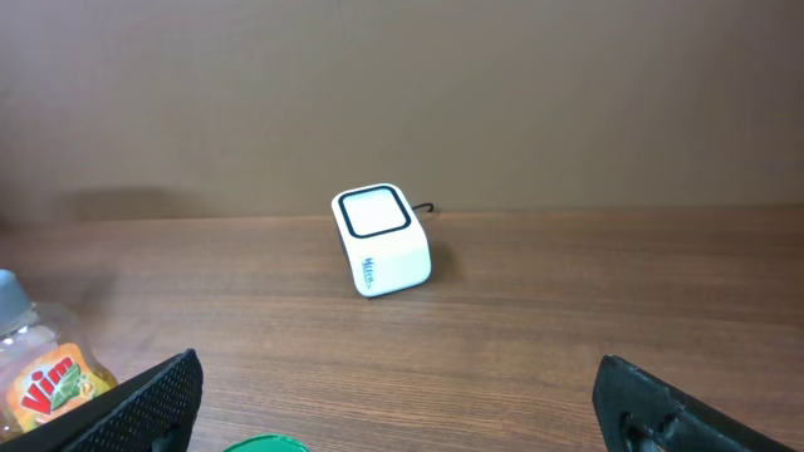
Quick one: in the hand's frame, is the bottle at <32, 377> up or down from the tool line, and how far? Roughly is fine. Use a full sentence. In the end effector's frame, the bottle at <32, 377>'s up/down displacement from the approach line is 0.11 meters down.
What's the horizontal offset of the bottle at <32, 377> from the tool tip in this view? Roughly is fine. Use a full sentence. Relative to the jaws, the side-to-side position of the bottle at <32, 377> is 0.22 meters left.
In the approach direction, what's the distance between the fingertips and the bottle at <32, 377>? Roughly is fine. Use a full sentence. Only counting the approach direction, the bottle at <32, 377> is forward of the fingertip plane by 0.11 meters.
